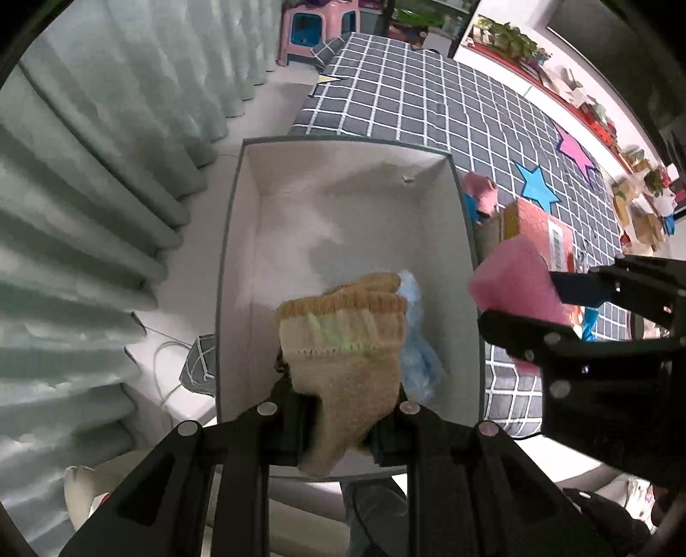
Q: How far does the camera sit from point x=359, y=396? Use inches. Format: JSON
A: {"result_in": 2.9}
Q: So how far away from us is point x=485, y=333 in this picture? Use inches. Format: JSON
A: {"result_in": 4.5}
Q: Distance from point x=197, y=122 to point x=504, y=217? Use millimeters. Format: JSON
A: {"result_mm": 973}
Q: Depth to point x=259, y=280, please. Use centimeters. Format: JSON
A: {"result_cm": 27.3}
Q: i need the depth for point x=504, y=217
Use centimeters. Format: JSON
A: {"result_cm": 17.8}
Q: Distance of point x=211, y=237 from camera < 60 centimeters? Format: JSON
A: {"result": false}
